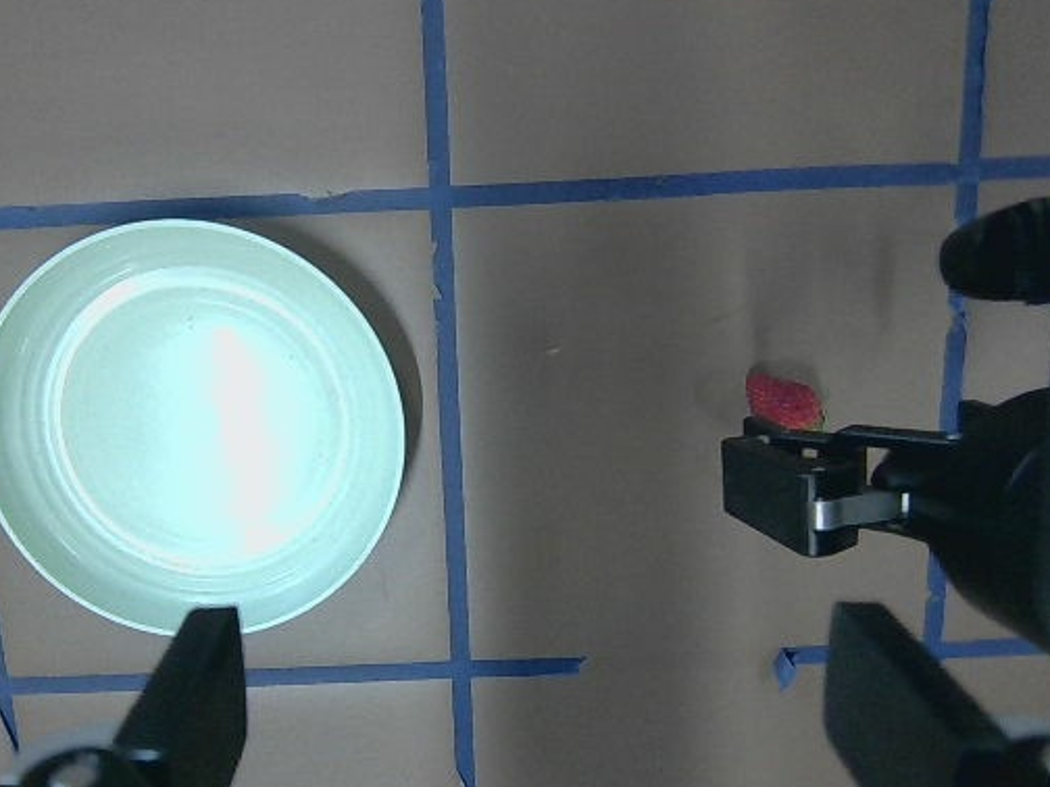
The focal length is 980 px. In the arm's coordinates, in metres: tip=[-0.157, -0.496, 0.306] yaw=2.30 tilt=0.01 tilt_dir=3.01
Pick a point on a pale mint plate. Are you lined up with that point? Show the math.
Pale mint plate: pixel (188, 413)
Going straight down, the gripper lands at: (496, 351)
Error right in the picture: about -0.145 m
Error up in the picture: about -0.026 m
Picture right, in the arm's axes = (cos(yaw), sin(yaw)) = (cos(2.30), sin(2.30)) = (-0.666, 0.746)
Picture up, in the arm's axes = (-sin(yaw), cos(yaw)) = (-0.746, -0.666)
Move = error right * picture right + error up * picture up = -0.145 * (-0.666, 0.746) + (-0.026) * (-0.746, -0.666) = (0.116, -0.091) m
Target = tip + move = (-0.157, -0.496) + (0.116, -0.091) = (-0.041, -0.587) m
Distance to move = sqrt(0.116^2 + (-0.091)^2) = 0.147 m
Lined up (within 0.02 m)? 0.147 >= 0.02, so no
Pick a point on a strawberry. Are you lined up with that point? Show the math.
Strawberry: pixel (776, 400)
Going straight down, the gripper lands at: (496, 351)
Error right in the picture: about 0.126 m
Error up in the picture: about -0.023 m
Picture right, in the arm's axes = (cos(yaw), sin(yaw)) = (cos(2.30), sin(2.30)) = (-0.666, 0.746)
Picture up, in the arm's axes = (-sin(yaw), cos(yaw)) = (-0.746, -0.666)
Move = error right * picture right + error up * picture up = 0.126 * (-0.666, 0.746) + (-0.023) * (-0.746, -0.666) = (-0.067, 0.109) m
Target = tip + move = (-0.157, -0.496) + (-0.067, 0.109) = (-0.224, -0.387) m
Distance to move = sqrt((-0.067)^2 + 0.109^2) = 0.128 m
Lined up (within 0.02 m)? 0.128 >= 0.02, so no
